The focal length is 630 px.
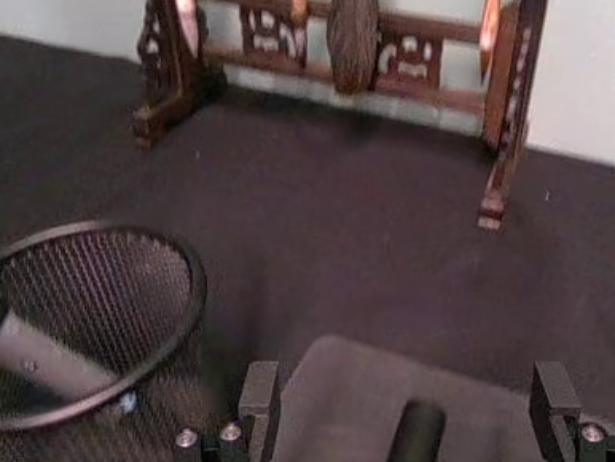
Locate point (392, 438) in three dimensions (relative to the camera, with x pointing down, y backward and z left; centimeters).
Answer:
(8.8, -27.1, -3.7)

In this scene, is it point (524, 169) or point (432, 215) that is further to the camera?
point (524, 169)

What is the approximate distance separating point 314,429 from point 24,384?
4.55 inches

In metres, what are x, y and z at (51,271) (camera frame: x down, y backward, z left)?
(0.015, -0.249, 0.095)

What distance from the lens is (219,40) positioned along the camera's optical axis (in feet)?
1.680

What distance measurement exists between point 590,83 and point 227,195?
9.82 inches

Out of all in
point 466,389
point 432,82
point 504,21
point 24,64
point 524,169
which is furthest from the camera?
point 24,64

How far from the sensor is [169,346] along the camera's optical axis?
0.194m

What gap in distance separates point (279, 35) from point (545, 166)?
8.00 inches

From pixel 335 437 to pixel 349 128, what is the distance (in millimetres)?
256

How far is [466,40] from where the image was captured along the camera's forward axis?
35.3 cm

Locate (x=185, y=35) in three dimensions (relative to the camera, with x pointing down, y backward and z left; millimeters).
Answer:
(-134, -431, 82)

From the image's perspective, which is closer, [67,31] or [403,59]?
[403,59]

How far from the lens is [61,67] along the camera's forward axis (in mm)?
574

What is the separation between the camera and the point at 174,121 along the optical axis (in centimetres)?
48.0

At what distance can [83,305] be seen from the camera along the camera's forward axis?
0.261 metres

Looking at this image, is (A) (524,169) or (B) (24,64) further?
(B) (24,64)

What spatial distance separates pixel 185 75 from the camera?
1.537ft

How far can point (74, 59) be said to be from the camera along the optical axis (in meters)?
0.585

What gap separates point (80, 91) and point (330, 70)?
0.237 m

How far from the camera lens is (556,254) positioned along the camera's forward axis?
0.350 m

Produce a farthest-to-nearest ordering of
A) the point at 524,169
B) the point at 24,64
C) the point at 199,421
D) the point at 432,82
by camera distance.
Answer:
the point at 24,64 > the point at 524,169 > the point at 432,82 > the point at 199,421

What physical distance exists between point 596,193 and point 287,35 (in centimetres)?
23.0
